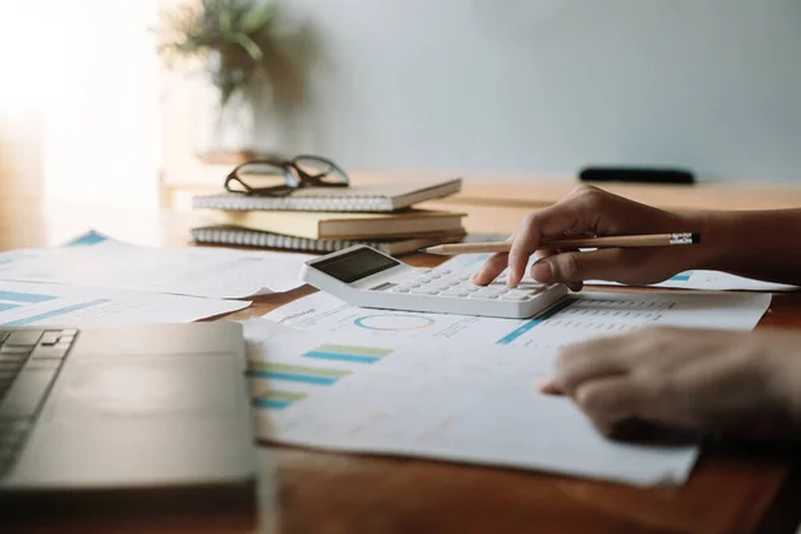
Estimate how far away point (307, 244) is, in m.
1.309
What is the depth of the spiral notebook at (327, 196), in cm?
130.6
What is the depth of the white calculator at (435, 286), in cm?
88.6
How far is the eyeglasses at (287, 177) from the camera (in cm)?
139.0
